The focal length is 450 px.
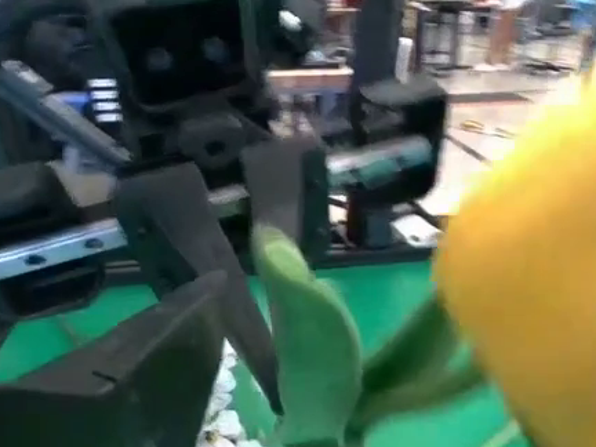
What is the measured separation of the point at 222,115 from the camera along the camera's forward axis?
166 millimetres

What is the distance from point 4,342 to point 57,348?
5.1 centimetres

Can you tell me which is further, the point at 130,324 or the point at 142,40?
the point at 142,40

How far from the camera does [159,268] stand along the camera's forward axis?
0.148 metres

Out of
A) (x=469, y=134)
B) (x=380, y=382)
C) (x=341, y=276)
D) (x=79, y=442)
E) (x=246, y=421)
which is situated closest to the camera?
(x=79, y=442)

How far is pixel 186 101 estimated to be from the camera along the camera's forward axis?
0.163 meters

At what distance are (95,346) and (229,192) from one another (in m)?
0.090

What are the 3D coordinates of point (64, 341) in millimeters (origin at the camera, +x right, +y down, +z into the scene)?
(-204, 103, 390)

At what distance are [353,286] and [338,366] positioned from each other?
1.159 feet

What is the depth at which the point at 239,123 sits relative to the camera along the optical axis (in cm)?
16.5

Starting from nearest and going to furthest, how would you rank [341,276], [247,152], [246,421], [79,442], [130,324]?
1. [79,442]
2. [130,324]
3. [247,152]
4. [246,421]
5. [341,276]

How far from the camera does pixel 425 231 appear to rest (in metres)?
0.519

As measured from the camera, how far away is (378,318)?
41.3cm

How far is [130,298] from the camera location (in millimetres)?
445

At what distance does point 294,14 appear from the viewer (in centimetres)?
15.7

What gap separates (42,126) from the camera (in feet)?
1.286

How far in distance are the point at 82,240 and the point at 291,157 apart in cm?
7.8

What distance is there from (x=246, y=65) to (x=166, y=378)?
0.395 feet

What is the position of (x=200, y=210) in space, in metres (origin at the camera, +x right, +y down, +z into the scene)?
(-0.031, -0.004, 0.143)

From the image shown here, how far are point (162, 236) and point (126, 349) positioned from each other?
0.257 feet

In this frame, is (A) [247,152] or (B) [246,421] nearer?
(A) [247,152]

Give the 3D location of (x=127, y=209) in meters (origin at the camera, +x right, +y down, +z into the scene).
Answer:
(-0.055, -0.005, 0.144)

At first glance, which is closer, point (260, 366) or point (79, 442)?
point (79, 442)
